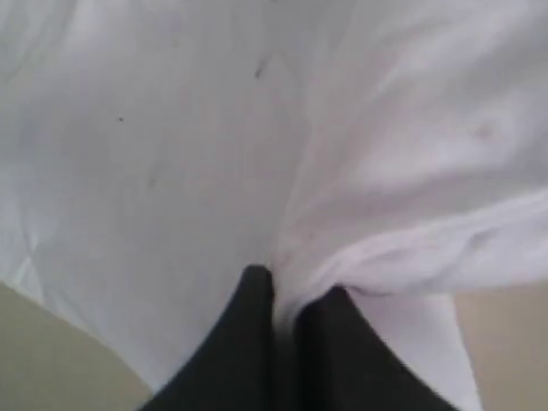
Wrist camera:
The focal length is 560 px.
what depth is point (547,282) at about 0.173 metres
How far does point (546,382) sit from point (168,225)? about 0.182 metres
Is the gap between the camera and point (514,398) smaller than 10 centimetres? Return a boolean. false
